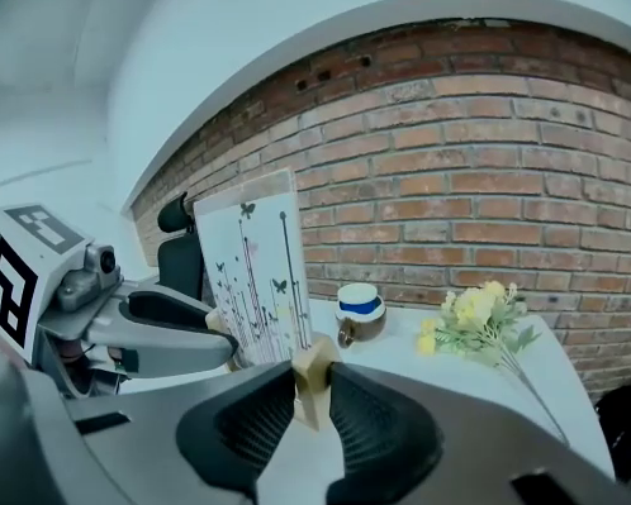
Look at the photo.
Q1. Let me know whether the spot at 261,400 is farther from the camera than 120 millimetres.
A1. No

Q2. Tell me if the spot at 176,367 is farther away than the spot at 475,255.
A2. No

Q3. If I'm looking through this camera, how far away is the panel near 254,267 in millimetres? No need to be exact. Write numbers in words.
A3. One hundred four millimetres

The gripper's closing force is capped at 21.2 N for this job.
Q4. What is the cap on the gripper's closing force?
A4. The closing force is capped at 21.2 N.

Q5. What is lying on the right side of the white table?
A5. A bunch of yellow flowers

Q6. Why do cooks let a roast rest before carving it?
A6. Resting helps the meat hold on to its juices when it is cut.

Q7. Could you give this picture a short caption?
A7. Robot grippers at work by a brick wall

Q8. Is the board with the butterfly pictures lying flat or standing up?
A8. It is standing up, leaning slightly.

